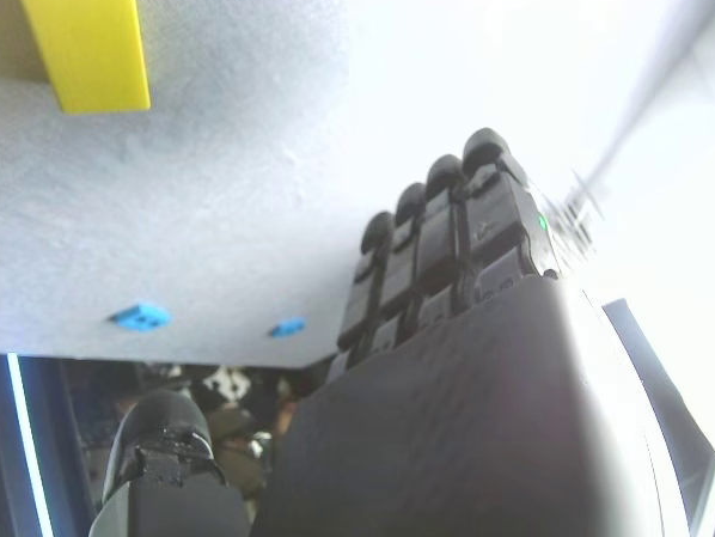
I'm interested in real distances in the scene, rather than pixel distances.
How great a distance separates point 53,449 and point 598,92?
766 mm

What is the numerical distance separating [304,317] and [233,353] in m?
0.122

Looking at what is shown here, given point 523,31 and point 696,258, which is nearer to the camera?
point 523,31

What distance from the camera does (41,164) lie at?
0.581 ft

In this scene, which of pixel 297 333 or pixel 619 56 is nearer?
pixel 619 56

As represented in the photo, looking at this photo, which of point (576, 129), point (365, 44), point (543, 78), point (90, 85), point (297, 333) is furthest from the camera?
point (297, 333)

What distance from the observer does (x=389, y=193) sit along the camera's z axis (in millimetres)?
343

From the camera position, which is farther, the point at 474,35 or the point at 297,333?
the point at 297,333

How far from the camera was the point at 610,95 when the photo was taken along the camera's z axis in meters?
0.372

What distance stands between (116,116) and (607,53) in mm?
344

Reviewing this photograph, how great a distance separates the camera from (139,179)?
210mm

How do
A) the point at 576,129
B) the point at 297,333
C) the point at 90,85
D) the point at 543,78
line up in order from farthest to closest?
the point at 297,333, the point at 576,129, the point at 543,78, the point at 90,85

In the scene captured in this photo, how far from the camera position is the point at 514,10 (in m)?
0.224

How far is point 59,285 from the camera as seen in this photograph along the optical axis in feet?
0.859

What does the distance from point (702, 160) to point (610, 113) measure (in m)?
0.135

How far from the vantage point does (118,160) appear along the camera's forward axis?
0.635 ft

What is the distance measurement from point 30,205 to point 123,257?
0.076 m

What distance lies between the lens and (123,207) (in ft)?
0.735

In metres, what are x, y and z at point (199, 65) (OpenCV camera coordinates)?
(-0.065, -0.083, 0.169)

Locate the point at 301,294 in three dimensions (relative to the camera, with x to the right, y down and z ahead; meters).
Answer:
(-0.068, 0.033, 0.485)

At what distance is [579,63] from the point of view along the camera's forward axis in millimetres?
302

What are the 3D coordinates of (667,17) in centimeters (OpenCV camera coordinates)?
(24.5, -19.9, 30.2)

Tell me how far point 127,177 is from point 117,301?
0.485 feet
